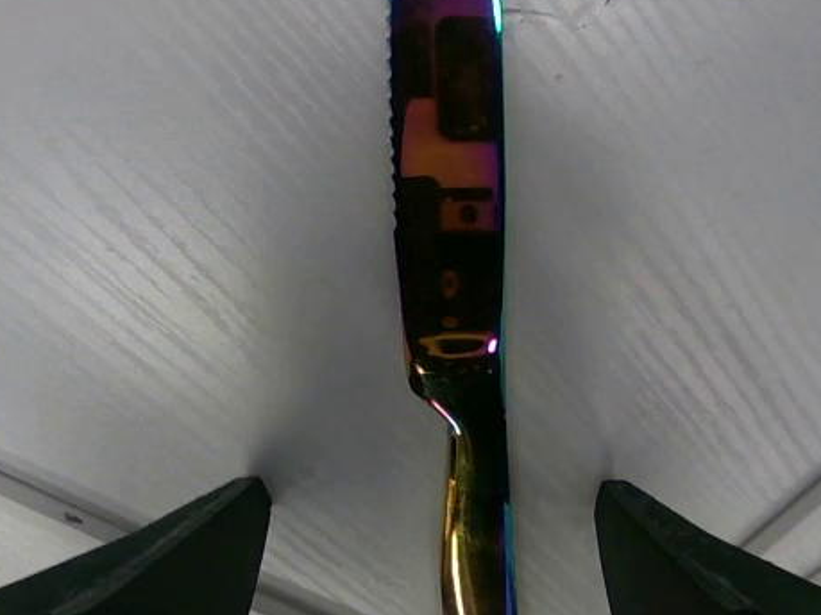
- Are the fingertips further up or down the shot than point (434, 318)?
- Down
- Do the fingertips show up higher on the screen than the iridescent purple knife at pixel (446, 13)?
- No
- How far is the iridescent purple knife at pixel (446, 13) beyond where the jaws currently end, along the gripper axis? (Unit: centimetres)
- About 3.3 cm
